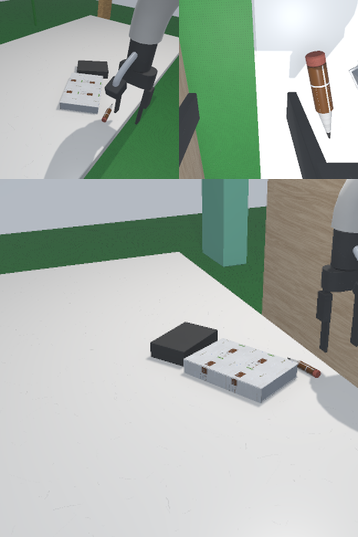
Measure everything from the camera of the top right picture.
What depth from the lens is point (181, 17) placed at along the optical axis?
80.6 cm

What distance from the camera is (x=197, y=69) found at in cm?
90.7

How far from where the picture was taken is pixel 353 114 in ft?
0.675

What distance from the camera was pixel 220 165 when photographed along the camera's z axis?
1.150 meters
